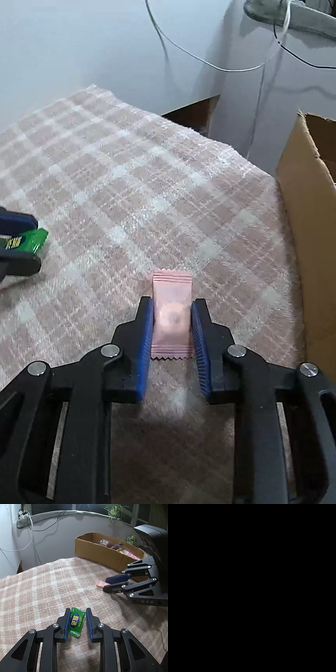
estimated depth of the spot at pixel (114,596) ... 16.5 cm
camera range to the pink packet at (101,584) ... 17.5 cm
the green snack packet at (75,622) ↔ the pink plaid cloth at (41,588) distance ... 10.7 cm
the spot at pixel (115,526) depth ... 57.1 cm
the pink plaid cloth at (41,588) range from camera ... 15.6 cm
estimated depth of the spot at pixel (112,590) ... 14.9 cm
